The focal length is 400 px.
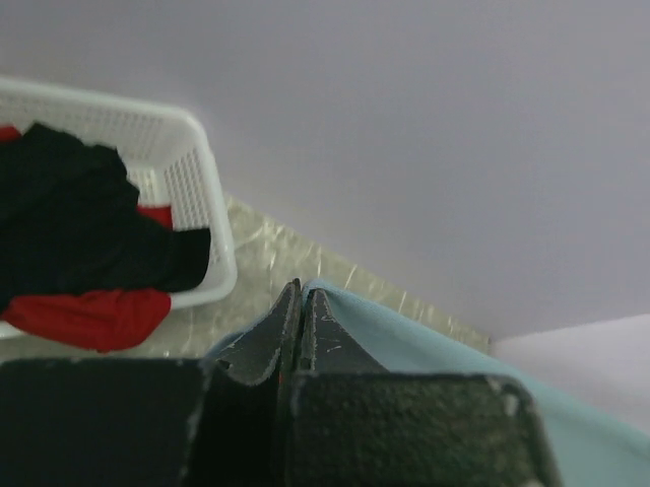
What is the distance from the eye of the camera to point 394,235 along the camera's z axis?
711 millimetres

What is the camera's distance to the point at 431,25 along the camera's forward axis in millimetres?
395

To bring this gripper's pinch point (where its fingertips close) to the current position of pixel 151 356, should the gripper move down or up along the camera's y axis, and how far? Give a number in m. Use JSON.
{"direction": "down", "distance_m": 0.125}

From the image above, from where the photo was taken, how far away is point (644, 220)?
1.919 ft

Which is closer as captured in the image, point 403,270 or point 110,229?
point 110,229

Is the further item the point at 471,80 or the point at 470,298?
the point at 470,298

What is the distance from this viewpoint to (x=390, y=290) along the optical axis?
0.845 meters

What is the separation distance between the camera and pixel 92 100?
45.8 cm

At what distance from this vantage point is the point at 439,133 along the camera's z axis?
0.505 meters

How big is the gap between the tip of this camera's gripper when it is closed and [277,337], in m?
0.056

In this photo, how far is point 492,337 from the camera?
3.377 ft

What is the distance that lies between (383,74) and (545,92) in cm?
18.1

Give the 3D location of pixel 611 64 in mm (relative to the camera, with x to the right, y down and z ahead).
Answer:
(293, -185, 400)

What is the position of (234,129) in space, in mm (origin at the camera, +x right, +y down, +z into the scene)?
(-124, -162, 551)

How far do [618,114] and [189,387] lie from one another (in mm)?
561

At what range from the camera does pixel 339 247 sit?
765 millimetres

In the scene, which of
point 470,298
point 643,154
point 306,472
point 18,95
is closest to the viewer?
point 306,472

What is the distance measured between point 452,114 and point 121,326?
0.434m

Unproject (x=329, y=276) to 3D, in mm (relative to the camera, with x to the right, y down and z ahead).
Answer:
(11, 57, 749)

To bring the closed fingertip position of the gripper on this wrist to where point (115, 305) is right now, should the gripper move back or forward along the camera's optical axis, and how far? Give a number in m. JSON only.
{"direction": "forward", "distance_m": 0.235}

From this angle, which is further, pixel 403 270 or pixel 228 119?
pixel 403 270

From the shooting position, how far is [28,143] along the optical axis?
1.390ft

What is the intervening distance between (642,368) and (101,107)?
1035 millimetres

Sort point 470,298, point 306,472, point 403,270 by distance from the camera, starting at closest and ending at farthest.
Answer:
point 306,472, point 403,270, point 470,298

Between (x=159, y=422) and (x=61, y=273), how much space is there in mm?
456

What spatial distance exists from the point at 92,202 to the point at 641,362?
100.1cm

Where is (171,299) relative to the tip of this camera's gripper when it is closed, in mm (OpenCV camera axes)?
(-163, 42, 291)
